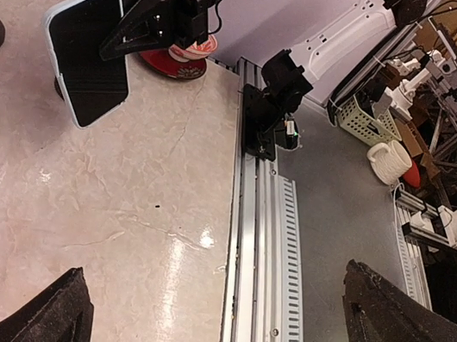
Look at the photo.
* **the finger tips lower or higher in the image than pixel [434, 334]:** higher
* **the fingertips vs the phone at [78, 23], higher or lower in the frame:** lower
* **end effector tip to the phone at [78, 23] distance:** 8.7 in
